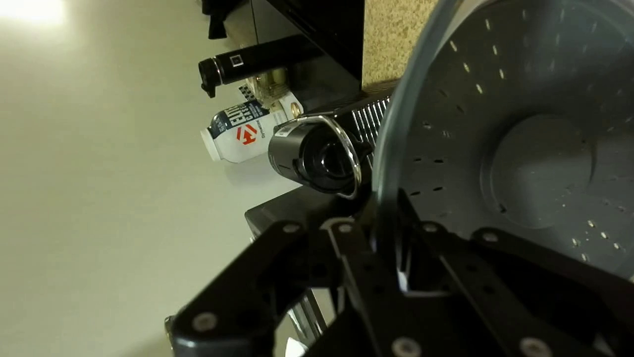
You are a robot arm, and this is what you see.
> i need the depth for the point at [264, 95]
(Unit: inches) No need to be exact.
43
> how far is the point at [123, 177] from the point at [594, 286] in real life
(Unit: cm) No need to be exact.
135
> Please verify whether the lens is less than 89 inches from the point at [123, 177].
yes
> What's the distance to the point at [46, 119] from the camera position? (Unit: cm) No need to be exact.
136
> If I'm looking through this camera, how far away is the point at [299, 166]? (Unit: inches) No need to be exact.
19
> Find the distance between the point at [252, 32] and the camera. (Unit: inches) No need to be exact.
58
